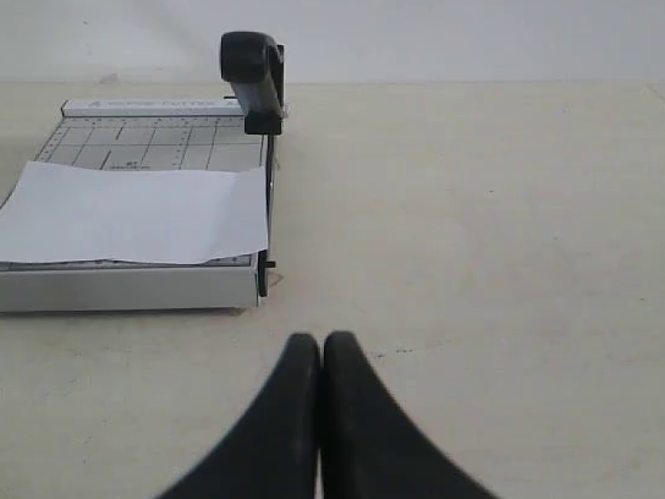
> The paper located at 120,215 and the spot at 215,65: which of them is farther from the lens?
spot at 215,65
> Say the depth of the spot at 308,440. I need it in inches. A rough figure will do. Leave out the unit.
3
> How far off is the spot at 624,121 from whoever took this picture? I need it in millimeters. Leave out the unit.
593
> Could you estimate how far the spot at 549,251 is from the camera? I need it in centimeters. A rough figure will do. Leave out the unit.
44
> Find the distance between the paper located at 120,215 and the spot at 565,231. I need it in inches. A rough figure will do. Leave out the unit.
13
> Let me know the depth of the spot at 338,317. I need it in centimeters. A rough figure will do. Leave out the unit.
39
